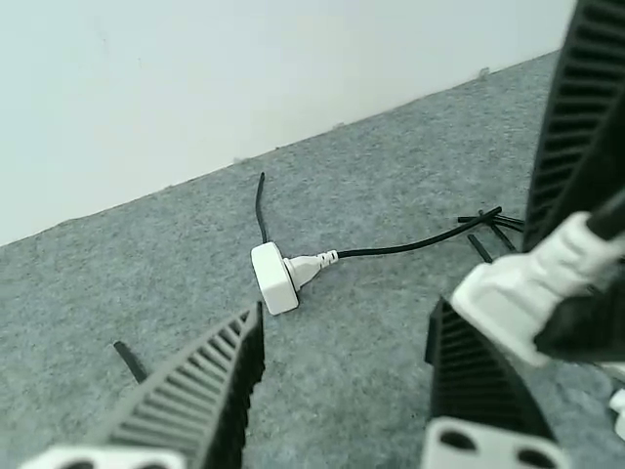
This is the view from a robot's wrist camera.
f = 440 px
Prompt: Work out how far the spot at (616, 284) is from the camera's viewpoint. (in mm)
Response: Approximately 81 millimeters.

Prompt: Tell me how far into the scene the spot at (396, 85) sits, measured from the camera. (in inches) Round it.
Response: I'd say 19 inches.

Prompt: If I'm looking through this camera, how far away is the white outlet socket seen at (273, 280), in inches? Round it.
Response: Roughly 11 inches from the viewpoint.

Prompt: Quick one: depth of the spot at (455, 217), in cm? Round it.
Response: I'd estimate 35 centimeters.

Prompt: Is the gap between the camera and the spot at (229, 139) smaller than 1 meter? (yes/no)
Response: yes

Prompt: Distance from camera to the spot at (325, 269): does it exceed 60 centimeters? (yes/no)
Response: no

